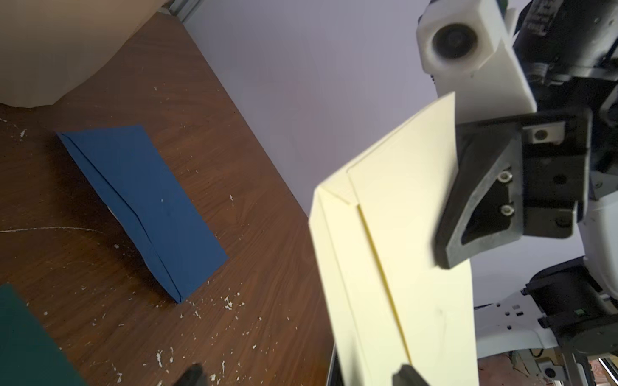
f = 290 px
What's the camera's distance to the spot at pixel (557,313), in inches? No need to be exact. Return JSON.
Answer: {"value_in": 15}
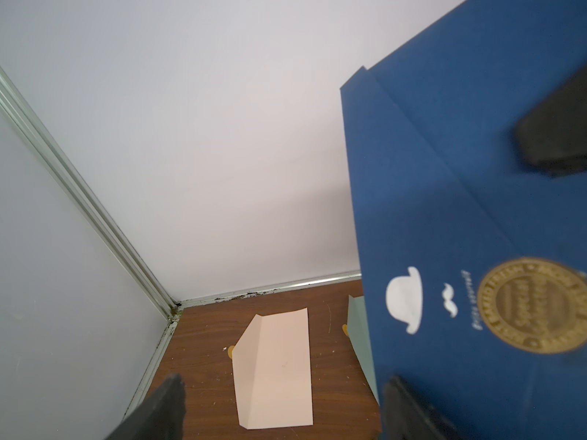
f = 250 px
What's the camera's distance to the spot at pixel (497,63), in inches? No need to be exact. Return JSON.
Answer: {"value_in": 4}
